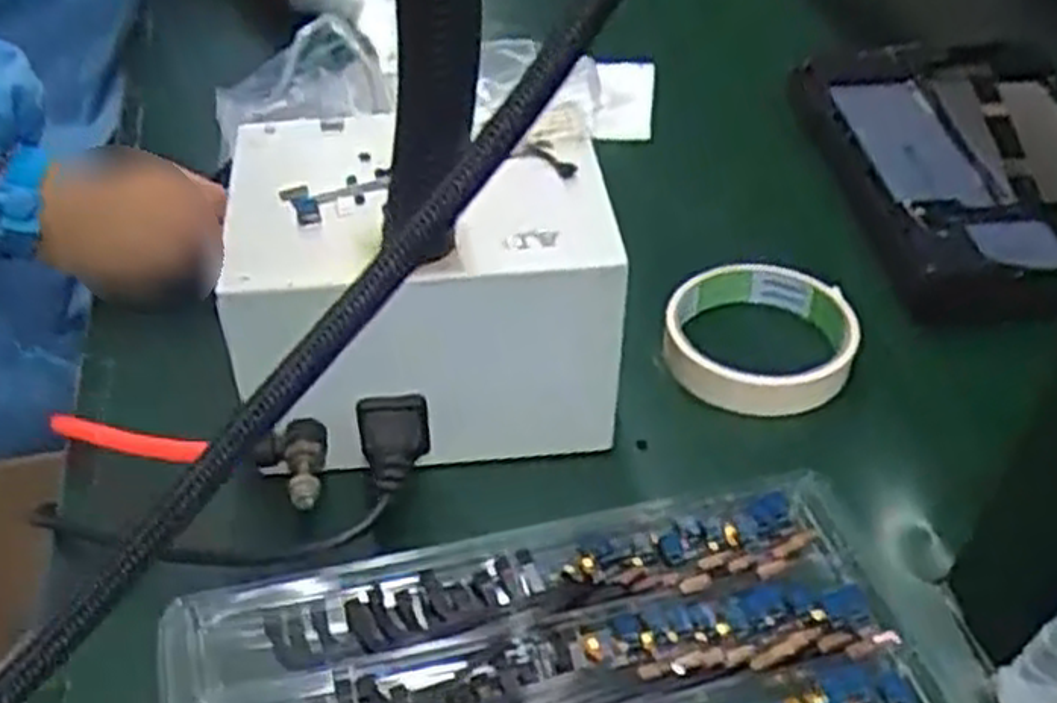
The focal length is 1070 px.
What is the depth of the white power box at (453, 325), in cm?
46.6
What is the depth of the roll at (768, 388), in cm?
50.6
